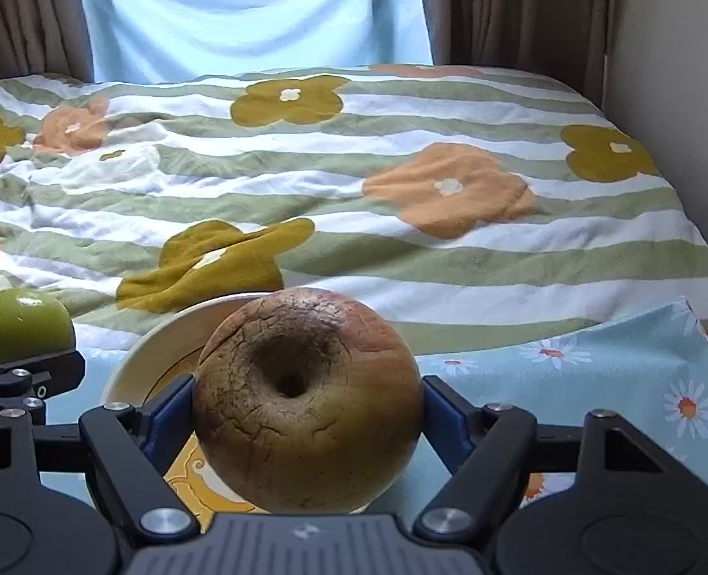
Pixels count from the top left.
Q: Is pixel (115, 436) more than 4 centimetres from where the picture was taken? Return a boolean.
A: true
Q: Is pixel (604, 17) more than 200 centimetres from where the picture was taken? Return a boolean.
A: false
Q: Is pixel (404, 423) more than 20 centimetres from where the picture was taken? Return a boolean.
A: false
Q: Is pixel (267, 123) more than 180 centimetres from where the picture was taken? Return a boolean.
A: false
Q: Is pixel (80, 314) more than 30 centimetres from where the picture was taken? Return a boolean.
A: true
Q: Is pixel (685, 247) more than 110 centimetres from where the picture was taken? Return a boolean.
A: false
